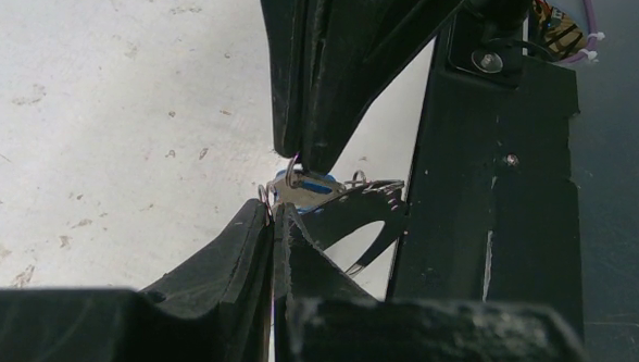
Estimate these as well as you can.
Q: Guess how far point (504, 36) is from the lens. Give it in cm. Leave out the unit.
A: 46.7
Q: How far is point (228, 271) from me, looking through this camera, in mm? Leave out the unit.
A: 88
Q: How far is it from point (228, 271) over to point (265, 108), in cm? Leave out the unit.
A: 30.8
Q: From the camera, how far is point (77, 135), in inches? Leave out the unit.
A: 13.5
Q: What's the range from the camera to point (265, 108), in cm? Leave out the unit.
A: 38.5
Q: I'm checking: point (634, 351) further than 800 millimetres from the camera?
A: No
